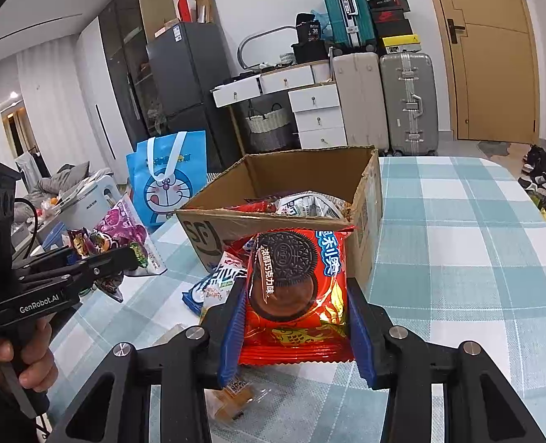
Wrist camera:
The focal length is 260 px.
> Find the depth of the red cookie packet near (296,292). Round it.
0.10 metres
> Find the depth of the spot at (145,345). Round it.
0.24 metres
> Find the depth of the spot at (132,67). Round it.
2.16 metres
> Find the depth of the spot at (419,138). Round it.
1.48 metres
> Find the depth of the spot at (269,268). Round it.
0.11 metres
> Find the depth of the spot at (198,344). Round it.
0.07 metres
